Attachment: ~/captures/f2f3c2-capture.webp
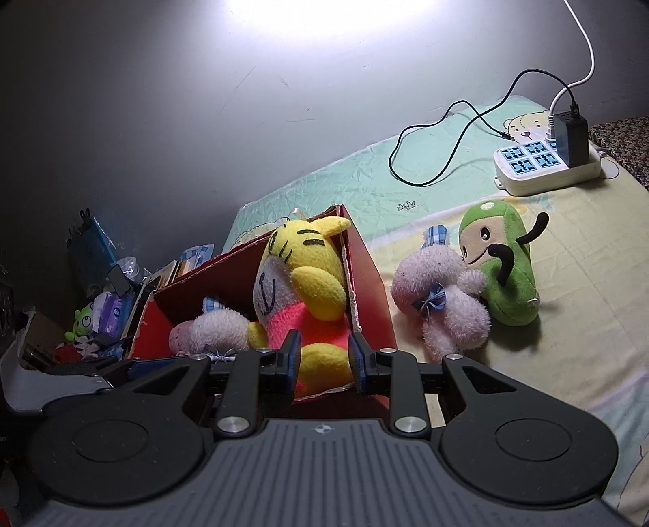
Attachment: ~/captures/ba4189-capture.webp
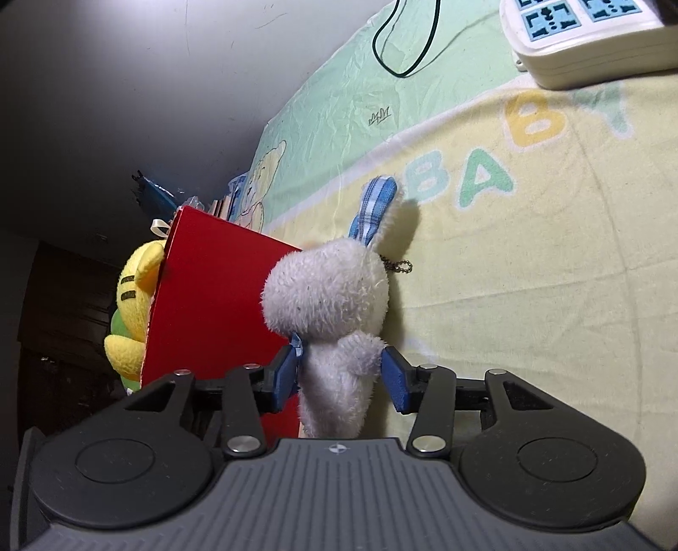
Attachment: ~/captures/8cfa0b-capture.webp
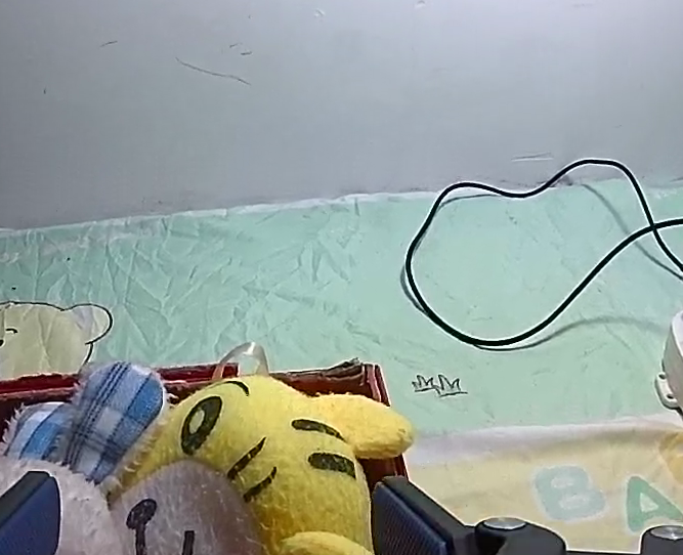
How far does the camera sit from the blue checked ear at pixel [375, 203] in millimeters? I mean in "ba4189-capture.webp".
168mm.

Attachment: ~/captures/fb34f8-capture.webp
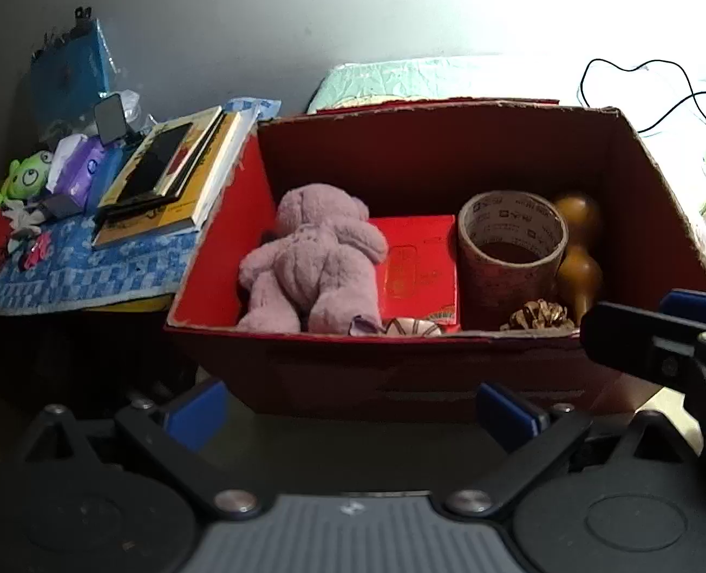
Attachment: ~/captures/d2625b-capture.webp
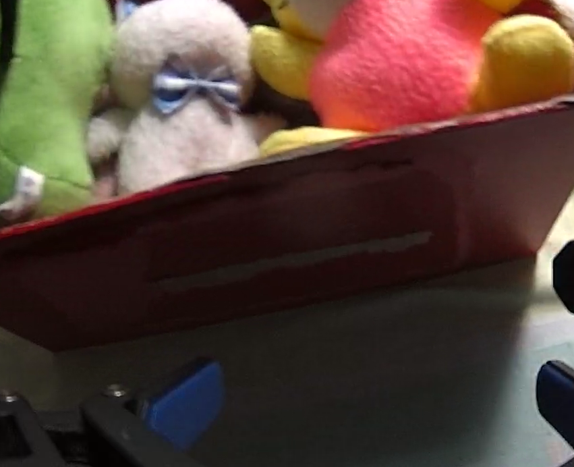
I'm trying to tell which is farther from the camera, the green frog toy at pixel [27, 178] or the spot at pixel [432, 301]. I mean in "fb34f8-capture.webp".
The green frog toy at pixel [27, 178].

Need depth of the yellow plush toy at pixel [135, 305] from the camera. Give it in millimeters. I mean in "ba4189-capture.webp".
187mm.

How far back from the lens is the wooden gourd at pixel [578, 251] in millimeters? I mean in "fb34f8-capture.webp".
278mm.

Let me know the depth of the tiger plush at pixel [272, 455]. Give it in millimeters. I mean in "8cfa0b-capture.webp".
205mm.

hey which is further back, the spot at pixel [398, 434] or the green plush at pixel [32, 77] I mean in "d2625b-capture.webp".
The spot at pixel [398, 434].

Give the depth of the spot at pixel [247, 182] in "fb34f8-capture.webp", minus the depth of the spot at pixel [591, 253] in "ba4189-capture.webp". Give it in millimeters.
177mm.

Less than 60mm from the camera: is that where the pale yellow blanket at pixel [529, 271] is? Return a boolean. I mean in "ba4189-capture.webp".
False

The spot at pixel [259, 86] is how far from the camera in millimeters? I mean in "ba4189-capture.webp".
525mm.

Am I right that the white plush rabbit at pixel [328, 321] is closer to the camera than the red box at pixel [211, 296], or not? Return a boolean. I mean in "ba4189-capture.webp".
True

